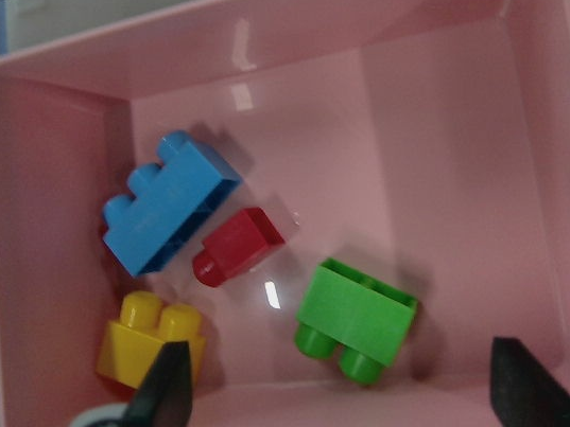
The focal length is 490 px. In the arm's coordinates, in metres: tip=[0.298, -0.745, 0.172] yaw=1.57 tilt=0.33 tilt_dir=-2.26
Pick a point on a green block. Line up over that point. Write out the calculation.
Green block: at (349, 309)
Spot straight below the gripper: (387, 284)
Gap right in the picture ≈ -0.021 m
Gap up in the picture ≈ -0.012 m
Picture right, in the arm's axes = (cos(yaw), sin(yaw)) = (cos(1.57), sin(1.57)) = (0.001, 1.000)
Picture up, in the arm's axes = (-sin(yaw), cos(yaw)) = (-1.000, 0.001)
Move = gap right · picture right + gap up · picture up = -0.021 · (0.001, 1.000) + (-0.012) · (-1.000, 0.001) = (0.012, -0.021) m
Goal = tip + move = (0.298, -0.745) + (0.012, -0.021) = (0.310, -0.766) m
Distance to move = √(0.012² + (-0.021)²) = 0.024 m
Lined up before moving (within 0.02 m)? 0.024 ≥ 0.02, so no
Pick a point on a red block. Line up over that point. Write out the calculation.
Red block: at (241, 242)
Spot straight below the gripper: (387, 284)
Gap right in the picture ≈ -0.091 m
Gap up in the picture ≈ 0.029 m
Picture right, in the arm's axes = (cos(yaw), sin(yaw)) = (cos(1.57), sin(1.57)) = (0.001, 1.000)
Picture up, in the arm's axes = (-sin(yaw), cos(yaw)) = (-1.000, 0.001)
Move = gap right · picture right + gap up · picture up = -0.091 · (0.001, 1.000) + 0.029 · (-1.000, 0.001) = (-0.029, -0.091) m
Goal = tip + move = (0.298, -0.745) + (-0.029, -0.091) = (0.269, -0.836) m
Distance to move = √((-0.029)² + (-0.091)²) = 0.096 m
Lined up before moving (within 0.02 m)? 0.096 ≥ 0.02, so no
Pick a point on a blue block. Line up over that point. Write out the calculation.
Blue block: at (179, 193)
Spot straight below the gripper: (387, 284)
Gap right in the picture ≈ -0.129 m
Gap up in the picture ≈ 0.062 m
Picture right, in the arm's axes = (cos(yaw), sin(yaw)) = (cos(1.57), sin(1.57)) = (0.001, 1.000)
Picture up, in the arm's axes = (-sin(yaw), cos(yaw)) = (-1.000, 0.001)
Move = gap right · picture right + gap up · picture up = -0.129 · (0.001, 1.000) + 0.062 · (-1.000, 0.001) = (-0.062, -0.129) m
Goal = tip + move = (0.298, -0.745) + (-0.062, -0.129) = (0.236, -0.874) m
Distance to move = √((-0.062)² + (-0.129)²) = 0.143 m
Lined up before moving (within 0.02 m)? 0.143 ≥ 0.02, so no
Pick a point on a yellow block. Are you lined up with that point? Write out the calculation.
Yellow block: at (135, 337)
Spot straight below the gripper: (387, 284)
Gap right in the picture ≈ -0.168 m
Gap up in the picture ≈ -0.034 m
Picture right, in the arm's axes = (cos(yaw), sin(yaw)) = (cos(1.57), sin(1.57)) = (0.001, 1.000)
Picture up, in the arm's axes = (-sin(yaw), cos(yaw)) = (-1.000, 0.001)
Move = gap right · picture right + gap up · picture up = -0.168 · (0.001, 1.000) + (-0.034) · (-1.000, 0.001) = (0.034, -0.168) m
Goal = tip + move = (0.298, -0.745) + (0.034, -0.168) = (0.332, -0.913) m
Distance to move = √(0.034² + (-0.168)²) = 0.171 m
Lined up (within 0.02 m)? 0.171 ≥ 0.02, so no
